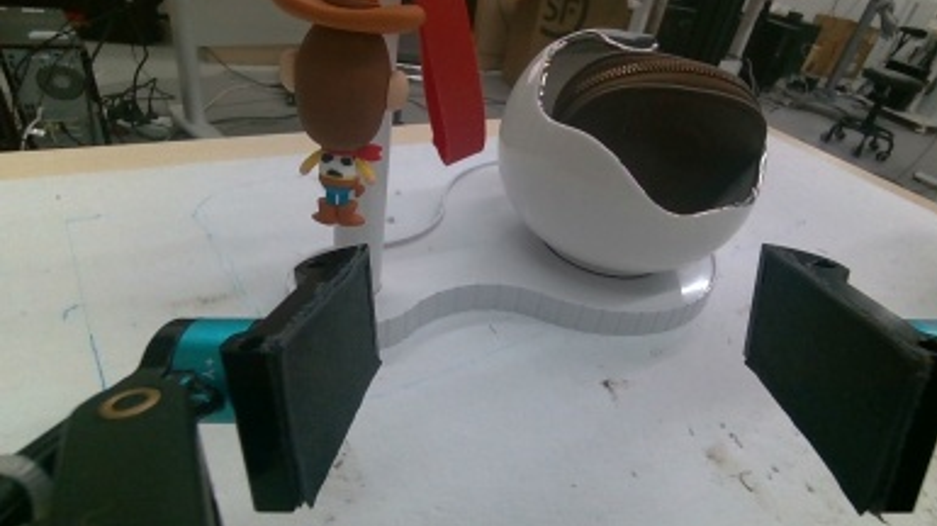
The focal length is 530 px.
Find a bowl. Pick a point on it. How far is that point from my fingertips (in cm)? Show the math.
Where the fingertips would meet: at (561, 307), depth ≈ 11.4 cm
Bowl: at (609, 188), depth ≈ 22.6 cm
Forward = object depth − fingertip depth = 22.6 − 11.4 = 11.2 cm
Right of the fingertips ≈ 3.0 cm
Down from the fingertips ≈ -4.3 cm
Distance = √(forward² + right² + down²) = √(11.2² + 3.0² + (-4.3)²) = 12.4 cm
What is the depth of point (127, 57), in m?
2.027
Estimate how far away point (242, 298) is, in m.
0.231
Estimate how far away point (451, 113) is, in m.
0.191
